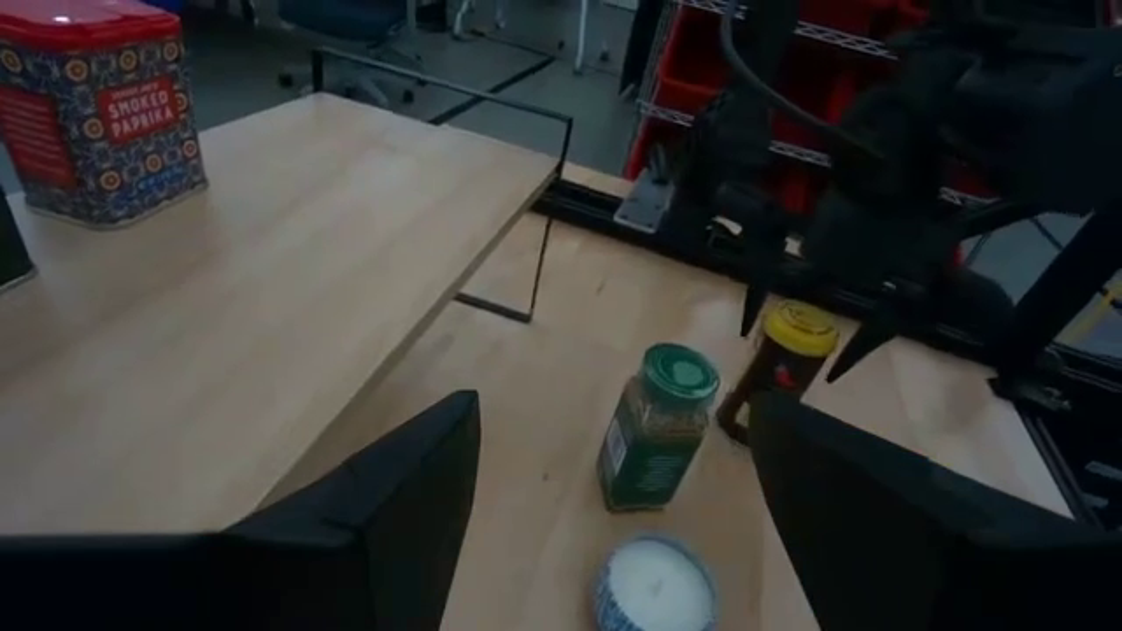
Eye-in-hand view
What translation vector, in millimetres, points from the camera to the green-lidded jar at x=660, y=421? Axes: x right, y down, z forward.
[52, 56, 314]
